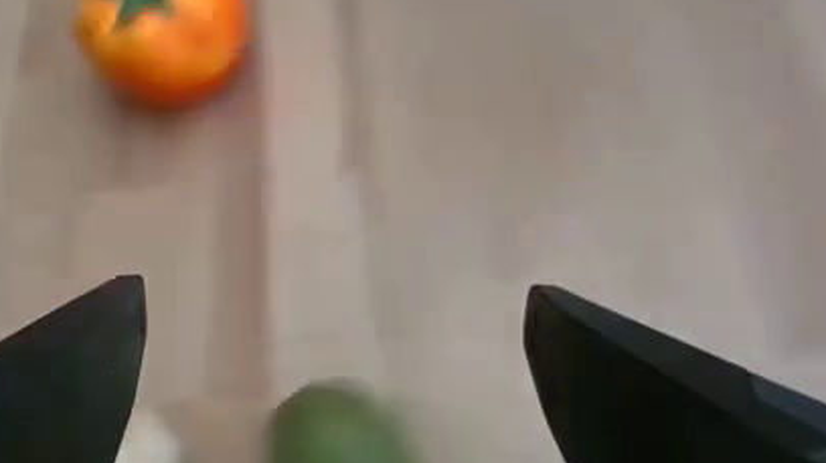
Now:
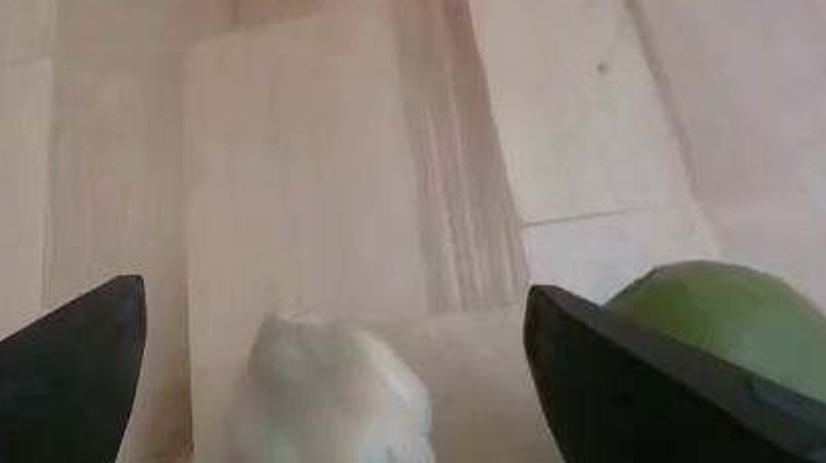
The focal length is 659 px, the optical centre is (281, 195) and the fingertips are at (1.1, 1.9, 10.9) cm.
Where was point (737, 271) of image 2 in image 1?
[345, 399]
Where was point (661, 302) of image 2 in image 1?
[291, 415]
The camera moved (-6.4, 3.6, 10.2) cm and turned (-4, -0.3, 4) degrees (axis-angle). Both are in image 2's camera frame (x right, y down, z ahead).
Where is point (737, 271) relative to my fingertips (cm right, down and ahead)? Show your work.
Match in image 1: (345, 399)
Lens distortion: small
Corrected for the turn = (345, 399) rotated by (4, 0.3, -4) degrees = (360, 345)
Shift in x = 360 - 737 = -377 px
Pixels from centre = 360 - 281 = 79 px
Depth = (focal length * move right - pixels from centre * move ahead) / shift = (659 * (-6.4) - 79 * 10.2) / (-377) = (-4217.6 - 805.8) / (-377) = -5023.4 / (-377) = 13.3 cm
Right of the camera = (x - centre x) * depth / focal length = (737 - 281) * 13.3 / 659 = 9.2 cm
Down from the camera = (y - centre y) * depth / focal length = (271 - 195) * 13.3 / 659 = 1.5 cm
Offset = (right, down, depth) - fingertips = (9.2, 1.5, 13.3) - (1.1, 1.9, 10.9) = (8.1, -0.4, 2.4) cm
Would closing now pinch that exact spot? no
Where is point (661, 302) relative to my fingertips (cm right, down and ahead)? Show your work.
Match in image 1: (291, 415)
Lens distortion: small
Corrected for the turn = (291, 415) rotated by (4, 0.3, -4) degrees = (308, 364)
Shift in x = 308 - 661 = -353 px
Pixels from centre = 308 - 281 = 27 px
Depth = (focal length * move right - pixels from centre * move ahead) / shift = (659 * (-6.4) - 27 * 10.2) / (-353) = (-4217.6 - 275.4) / (-353) = -4493 / (-353) = 12.7 cm
Right of the camera = (x - centre x) * depth / focal length = (661 - 281) * 12.7 / 659 = 7.3 cm
Down from the camera = (y - centre y) * depth / focal length = (302 - 195) * 12.7 / 659 = 2.1 cm
Offset = (right, down, depth) - fingertips = (7.3, 2.1, 12.7) - (1.1, 1.9, 10.9) = (6.2, 0.2, 1.8) cm
Would closing now pinch that exact spot? no
